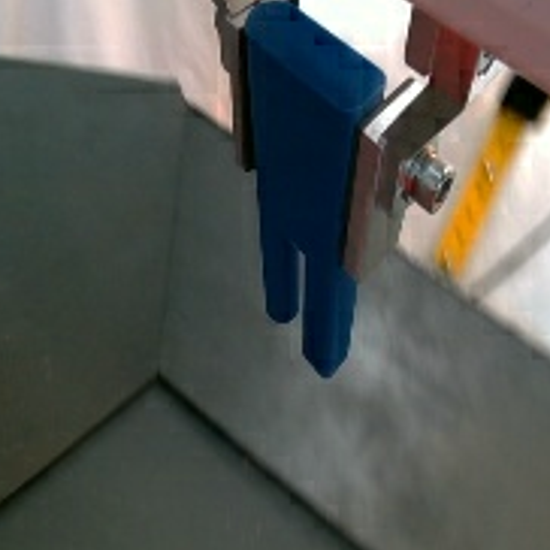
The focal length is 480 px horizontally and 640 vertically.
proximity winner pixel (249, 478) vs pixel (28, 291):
pixel (28, 291)
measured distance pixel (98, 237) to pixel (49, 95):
3 inches
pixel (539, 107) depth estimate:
17 inches
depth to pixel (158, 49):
24 inches
